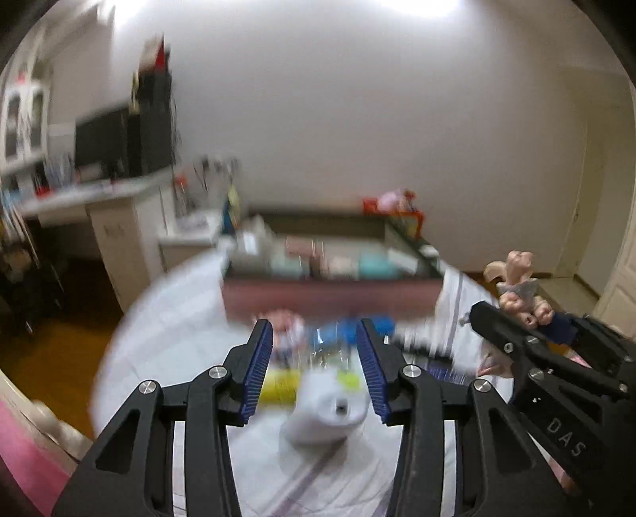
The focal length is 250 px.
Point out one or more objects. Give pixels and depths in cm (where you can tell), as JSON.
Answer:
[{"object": "white bottle", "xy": [330, 410]}, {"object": "yellow tube", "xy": [280, 388], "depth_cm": 18.3}, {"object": "pink packet", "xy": [286, 330], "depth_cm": 23.6}, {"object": "white striped cloth", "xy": [167, 318], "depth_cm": 24.9}, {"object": "maroon-walled storage box", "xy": [334, 294], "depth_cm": 27.8}]

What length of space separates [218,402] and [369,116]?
145.1 centimetres

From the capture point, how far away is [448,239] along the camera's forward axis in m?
1.601

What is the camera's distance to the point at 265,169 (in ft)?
4.218

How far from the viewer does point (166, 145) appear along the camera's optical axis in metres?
1.032

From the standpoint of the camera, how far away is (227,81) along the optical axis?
3.313 feet

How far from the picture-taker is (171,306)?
26.9 cm

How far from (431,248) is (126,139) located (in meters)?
1.680

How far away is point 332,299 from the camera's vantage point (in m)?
0.281

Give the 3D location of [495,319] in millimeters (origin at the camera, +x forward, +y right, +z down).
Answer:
(96, 93, 29)

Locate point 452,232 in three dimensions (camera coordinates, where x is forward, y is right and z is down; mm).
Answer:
(1575, 1031, -212)

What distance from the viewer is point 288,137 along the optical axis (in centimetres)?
121.2

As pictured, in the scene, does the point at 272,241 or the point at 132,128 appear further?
the point at 132,128

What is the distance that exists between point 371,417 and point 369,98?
1.439 m

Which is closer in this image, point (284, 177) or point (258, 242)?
point (258, 242)

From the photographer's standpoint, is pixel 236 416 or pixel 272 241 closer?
pixel 236 416

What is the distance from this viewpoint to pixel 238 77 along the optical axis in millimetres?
1006

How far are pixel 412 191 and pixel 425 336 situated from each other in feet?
4.468
